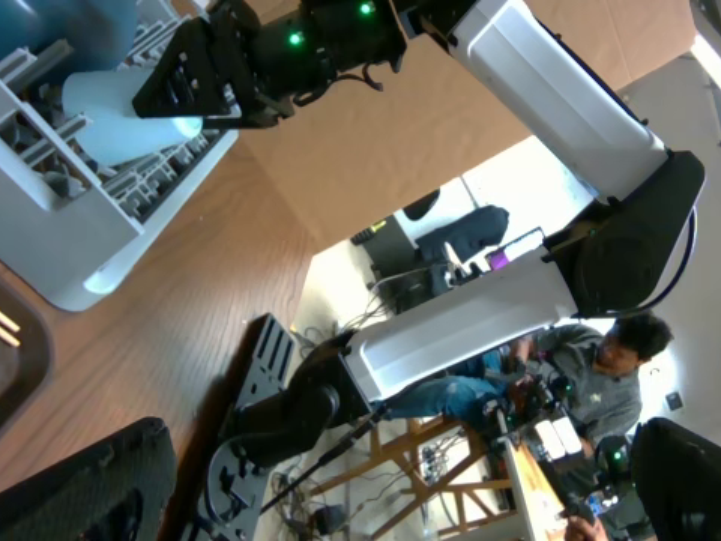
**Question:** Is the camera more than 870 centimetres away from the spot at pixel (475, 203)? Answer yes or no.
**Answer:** No.

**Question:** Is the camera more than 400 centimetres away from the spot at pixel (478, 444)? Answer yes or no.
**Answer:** No.

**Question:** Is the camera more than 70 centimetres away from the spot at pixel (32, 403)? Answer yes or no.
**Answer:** No.

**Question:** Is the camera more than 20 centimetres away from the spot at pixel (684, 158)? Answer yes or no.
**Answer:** Yes.

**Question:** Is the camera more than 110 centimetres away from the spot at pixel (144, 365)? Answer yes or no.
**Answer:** No.

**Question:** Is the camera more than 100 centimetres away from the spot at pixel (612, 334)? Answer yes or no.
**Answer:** Yes.

